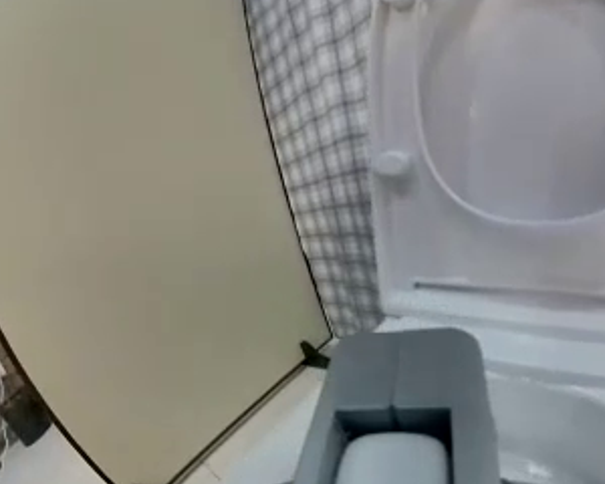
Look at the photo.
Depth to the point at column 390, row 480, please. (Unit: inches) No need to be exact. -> 2 inches.
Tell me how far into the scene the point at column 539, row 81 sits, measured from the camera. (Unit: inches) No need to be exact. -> Approximately 10 inches.
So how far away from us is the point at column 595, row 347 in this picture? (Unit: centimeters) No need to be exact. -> Estimated at 16 centimeters.
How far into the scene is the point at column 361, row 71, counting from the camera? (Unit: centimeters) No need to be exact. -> Depth: 67 centimeters.
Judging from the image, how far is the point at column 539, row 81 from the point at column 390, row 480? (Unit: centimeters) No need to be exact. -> Just about 36 centimeters.
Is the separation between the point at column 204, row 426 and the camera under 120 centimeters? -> yep
